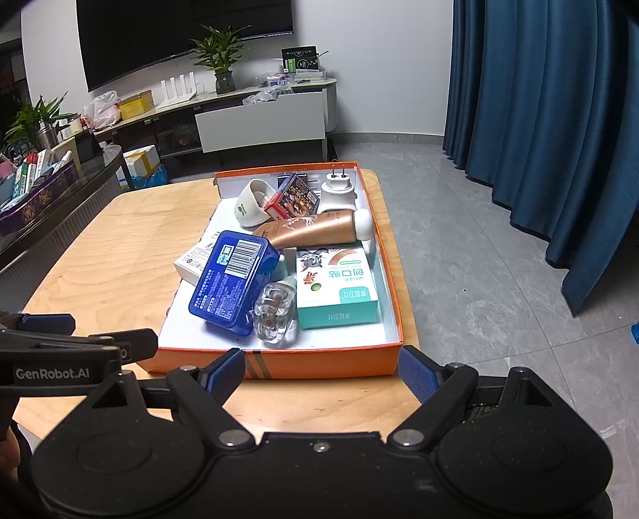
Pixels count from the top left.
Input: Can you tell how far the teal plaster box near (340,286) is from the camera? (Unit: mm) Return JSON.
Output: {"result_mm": 279}
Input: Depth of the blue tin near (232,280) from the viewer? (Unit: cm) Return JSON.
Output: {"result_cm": 26.8}
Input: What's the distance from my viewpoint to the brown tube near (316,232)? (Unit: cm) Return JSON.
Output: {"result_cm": 30.6}
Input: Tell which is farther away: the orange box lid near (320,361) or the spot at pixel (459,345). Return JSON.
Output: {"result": "spot at pixel (459,345)"}
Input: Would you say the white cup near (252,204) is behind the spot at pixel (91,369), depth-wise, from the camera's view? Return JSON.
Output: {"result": true}
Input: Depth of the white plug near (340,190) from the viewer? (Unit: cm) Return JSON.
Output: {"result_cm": 36.0}
